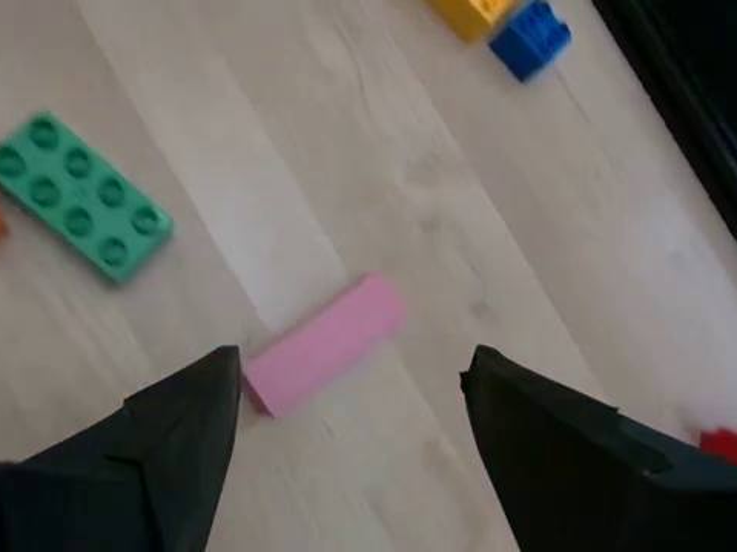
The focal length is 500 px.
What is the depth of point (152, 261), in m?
0.202
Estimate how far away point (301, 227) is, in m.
0.226
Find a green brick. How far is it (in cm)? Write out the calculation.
Pixel: (54, 175)
Endpoints: (9, 137), (149, 256)
Size in the image = √((149 - 9)² + (256 - 137)²) = 184 px
Actual size ≈ 6.5 cm
Depth = focal length × actual size / size in the image = 500 × 6.5 / 184 = 17.7 cm
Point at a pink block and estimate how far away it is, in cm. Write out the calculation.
Pixel: (320, 350)
Endpoints: (308, 322), (344, 370)
Size in the image = √((344 - 308)² + (370 - 322)²) = 60 px
Actual size ≈ 2.6 cm
Depth = focal length × actual size / size in the image = 500 × 2.6 / 60 = 21.7 cm
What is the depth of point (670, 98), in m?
0.317
